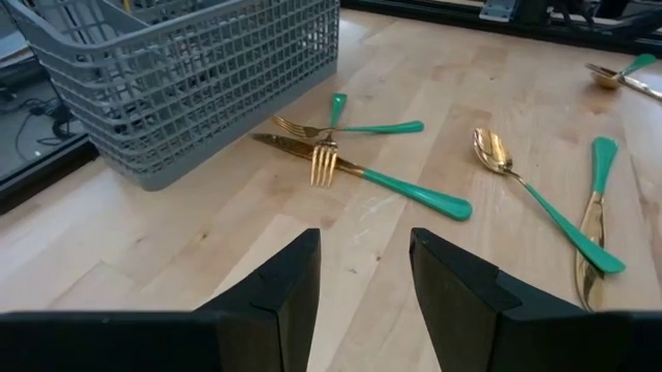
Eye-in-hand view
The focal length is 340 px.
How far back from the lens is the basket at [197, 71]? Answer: 28 centimetres
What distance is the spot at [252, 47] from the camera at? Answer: 33 centimetres
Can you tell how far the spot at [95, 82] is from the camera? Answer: 23 centimetres
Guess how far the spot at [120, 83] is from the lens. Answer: 24 centimetres
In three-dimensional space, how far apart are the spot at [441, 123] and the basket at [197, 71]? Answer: 26 centimetres
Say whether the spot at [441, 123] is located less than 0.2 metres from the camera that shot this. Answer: no
